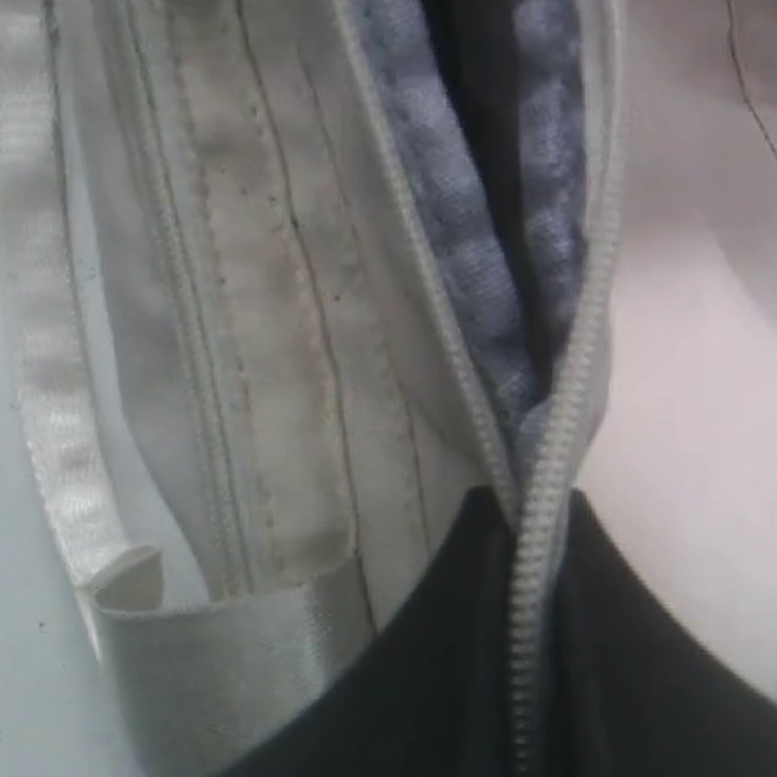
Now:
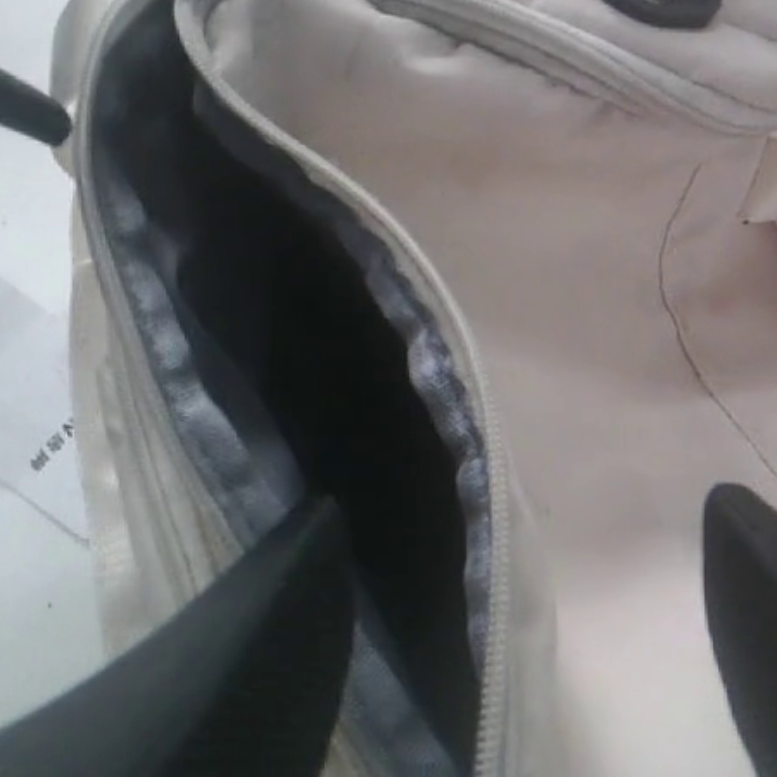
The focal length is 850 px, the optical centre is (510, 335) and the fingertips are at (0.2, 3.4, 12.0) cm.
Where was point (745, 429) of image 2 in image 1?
out of view
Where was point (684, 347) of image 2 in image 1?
[733, 47]
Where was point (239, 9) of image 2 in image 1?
out of view
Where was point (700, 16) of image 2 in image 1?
out of view
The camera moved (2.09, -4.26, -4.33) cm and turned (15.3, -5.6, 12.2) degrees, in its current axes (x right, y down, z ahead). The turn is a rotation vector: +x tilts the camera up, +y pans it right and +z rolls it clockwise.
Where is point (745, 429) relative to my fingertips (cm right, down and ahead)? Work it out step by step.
Same point in image 1: out of view, so can't triangulate
Depth by eye ≈ 34.1 cm
Right of the camera = (x - centre x) * depth / focal length = (745 - 510) * 34.1 / 850 = 9.4 cm
Down from the camera = (y - centre y) * depth / focal length = (429 - 335) * 34.1 / 850 = 3.8 cm
From the fingertips = (right, down, depth) - fingertips = (9.4, 3.8, 34.1) - (0.2, 3.4, 12.0) = (9.2, 0.4, 22.1) cm
Between the fingers? no
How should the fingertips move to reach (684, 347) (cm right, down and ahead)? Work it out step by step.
Same point in image 1: (733, 47)
Lens distortion: small
Corrected for the turn = (733, 47) rotated by (-15.3, 5.6, -12.2) degrees = (767, 231)
Shift in y = 231 - 347 = -116 px
Pixels from centre = 231 - 335 = -104 px
Depth = (focal length * move down - pixels from centre * move ahead) / shift = (850 * (-4.26) - (-104) * (-4.33)) / (-116) = (-3621 - 450.32) / (-116) = -4071.32 / (-116) = 35.1 cm
Right of the camera = (x - centre x) * depth / focal length = (684 - 510) * 35.1 / 850 = 7.2 cm
Down from the camera = (y - centre y) * depth / focal length = (347 - 335) * 35.1 / 850 = 0.5 cm
From the fingertips = (right, down, depth) - fingertips = (7.2, 0.5, 35.1) - (0.2, 3.4, 12.0) = (7.0, -2.9, 23.1) cm
Between the fingers? no
